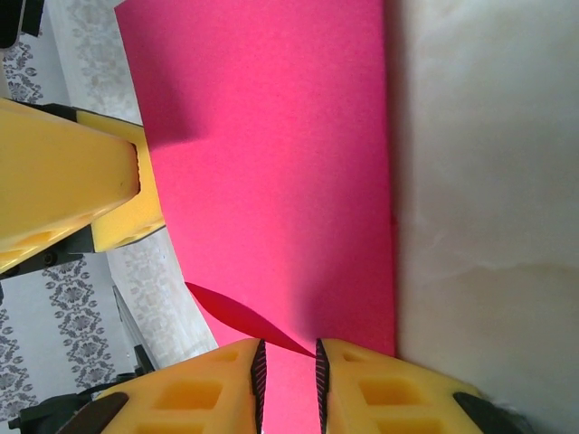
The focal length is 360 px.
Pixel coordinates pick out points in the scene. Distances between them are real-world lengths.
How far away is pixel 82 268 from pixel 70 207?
0.661 metres

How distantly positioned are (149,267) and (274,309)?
0.239 meters

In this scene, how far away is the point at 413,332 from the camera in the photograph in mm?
74

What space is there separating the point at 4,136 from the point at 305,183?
0.217 feet

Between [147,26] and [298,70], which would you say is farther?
[147,26]

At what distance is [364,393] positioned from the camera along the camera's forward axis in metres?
0.070

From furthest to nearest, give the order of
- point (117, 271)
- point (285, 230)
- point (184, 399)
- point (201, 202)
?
1. point (117, 271)
2. point (201, 202)
3. point (285, 230)
4. point (184, 399)

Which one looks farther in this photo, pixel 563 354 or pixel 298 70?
pixel 298 70

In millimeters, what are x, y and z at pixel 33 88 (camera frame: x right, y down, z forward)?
(-415, -215, 569)

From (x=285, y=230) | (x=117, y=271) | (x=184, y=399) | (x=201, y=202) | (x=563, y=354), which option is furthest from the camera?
(x=117, y=271)

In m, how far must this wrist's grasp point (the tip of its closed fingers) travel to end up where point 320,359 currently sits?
0.011

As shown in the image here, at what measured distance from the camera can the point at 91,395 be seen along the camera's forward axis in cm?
41.8

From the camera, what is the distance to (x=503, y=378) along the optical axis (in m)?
0.059

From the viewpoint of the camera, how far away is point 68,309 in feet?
2.140

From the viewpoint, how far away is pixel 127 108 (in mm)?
245

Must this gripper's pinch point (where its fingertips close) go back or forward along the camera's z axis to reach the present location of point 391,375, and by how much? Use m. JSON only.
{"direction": "back", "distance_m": 0.023}

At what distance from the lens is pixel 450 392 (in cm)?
6.3

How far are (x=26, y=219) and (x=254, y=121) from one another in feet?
0.185

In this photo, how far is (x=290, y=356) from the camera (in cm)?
10.6

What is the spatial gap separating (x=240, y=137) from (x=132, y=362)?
2.189 feet

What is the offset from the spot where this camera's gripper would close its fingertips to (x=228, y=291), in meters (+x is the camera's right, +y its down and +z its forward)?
(-0.021, -0.011, 0.028)

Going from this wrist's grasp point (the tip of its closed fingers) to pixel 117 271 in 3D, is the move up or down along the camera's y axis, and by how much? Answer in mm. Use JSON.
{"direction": "down", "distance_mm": 45}

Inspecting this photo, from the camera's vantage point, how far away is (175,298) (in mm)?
254

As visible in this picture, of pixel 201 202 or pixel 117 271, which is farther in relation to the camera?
pixel 117 271

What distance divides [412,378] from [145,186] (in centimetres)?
11.2

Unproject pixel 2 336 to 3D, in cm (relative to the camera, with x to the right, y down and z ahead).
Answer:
(-48.6, 19.6, 59.6)

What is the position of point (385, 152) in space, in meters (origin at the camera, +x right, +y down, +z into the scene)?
(0.018, -0.013, 0.068)
